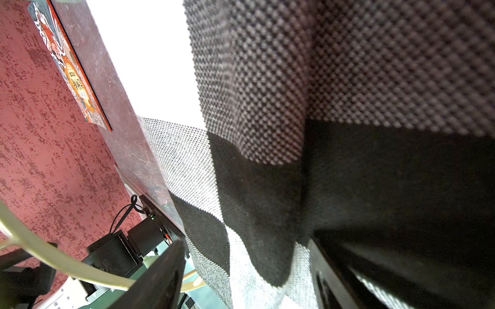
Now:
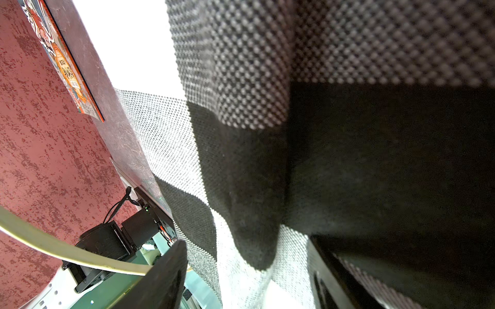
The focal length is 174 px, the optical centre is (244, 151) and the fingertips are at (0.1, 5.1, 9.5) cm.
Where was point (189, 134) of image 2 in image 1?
[207, 159]
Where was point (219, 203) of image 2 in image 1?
[234, 221]
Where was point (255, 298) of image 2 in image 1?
out of view
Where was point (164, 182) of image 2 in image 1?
[179, 199]
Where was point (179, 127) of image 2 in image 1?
[198, 152]
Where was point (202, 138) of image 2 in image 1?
[221, 164]
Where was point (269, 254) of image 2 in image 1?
[285, 271]
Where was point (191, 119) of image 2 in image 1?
[210, 146]
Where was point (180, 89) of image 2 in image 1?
[201, 121]
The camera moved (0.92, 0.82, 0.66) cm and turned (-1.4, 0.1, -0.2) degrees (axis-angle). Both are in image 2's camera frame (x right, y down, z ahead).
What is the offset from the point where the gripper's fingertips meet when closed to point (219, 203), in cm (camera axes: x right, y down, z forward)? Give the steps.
Match in image 1: (234, 221)
Lens distortion: small
With the camera's turn undone = (234, 221) rotated by (1.4, -0.1, 0.2) degrees = (234, 216)
Disparity in x = 234 - 219 = 15 px
Pixels from centre = 234 - 244 = -10 px
Depth = (focal length * move right - pixels from centre * move ahead) / disparity = (174 * 0.92 - (-10) * 0.66) / 15 = (160.08 - (-6.6)) / 15 = 166.68 / 15 = 11.1 cm
Right of the camera: about -1.6 cm
Down from the camera: about 3.1 cm
From the fingertips = (right, down, depth) - fingertips = (-1.6, 3.1, 11.1) - (0.1, 5.1, 9.5) = (-1.7, -2.0, 1.6) cm
Between the fingers? no
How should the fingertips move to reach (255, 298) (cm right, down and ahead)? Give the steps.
Match in image 1: out of view, so can't triangulate
Depth by eye: about 10.9 cm
Right of the camera: about 0.7 cm
Down from the camera: about 8.6 cm
From the fingertips = (right, down, depth) - fingertips = (0.7, 8.6, 10.9) - (0.1, 5.1, 9.5) = (0.6, 3.5, 1.4) cm
Between the fingers? no
